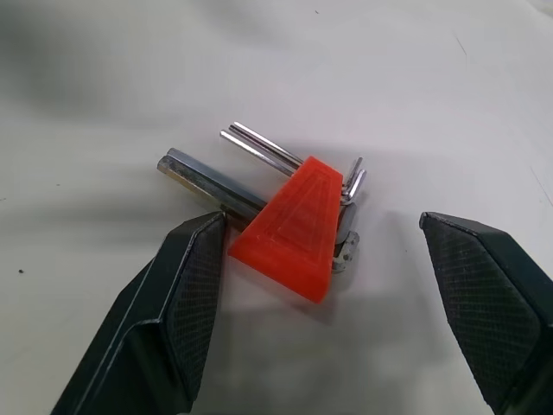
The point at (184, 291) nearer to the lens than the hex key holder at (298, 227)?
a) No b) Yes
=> b
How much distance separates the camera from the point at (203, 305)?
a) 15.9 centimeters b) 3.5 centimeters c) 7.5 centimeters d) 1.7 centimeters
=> c
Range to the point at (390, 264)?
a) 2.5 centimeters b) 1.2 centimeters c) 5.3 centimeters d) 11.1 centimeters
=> d
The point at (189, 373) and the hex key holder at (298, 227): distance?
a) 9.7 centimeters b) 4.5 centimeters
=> b
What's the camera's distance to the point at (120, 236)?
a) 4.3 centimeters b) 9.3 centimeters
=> b
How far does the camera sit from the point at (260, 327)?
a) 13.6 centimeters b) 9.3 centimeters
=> b
